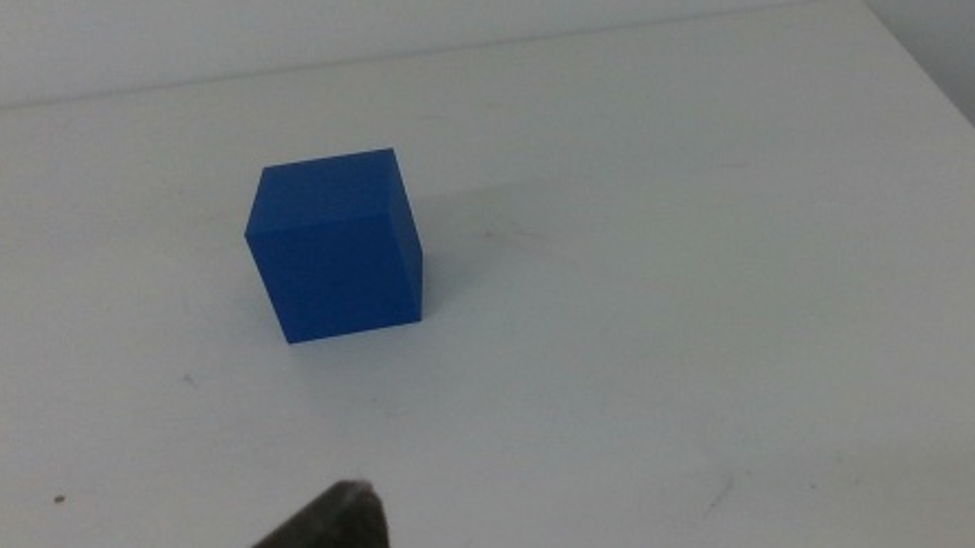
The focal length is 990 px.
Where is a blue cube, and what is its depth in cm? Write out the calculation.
Pixel: (335, 243)
Edge pixels: (318, 160), (349, 333)
Span in pixels = √((349 - 318)² + (333 - 160)²) = 176 px
Actual span ≈ 6.9 cm
Distance = focal length × actual span / span in pixels = 990 × 6.9 / 176 = 38.8 cm
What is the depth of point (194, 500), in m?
0.322
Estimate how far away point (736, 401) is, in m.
0.336
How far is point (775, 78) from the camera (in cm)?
54.5
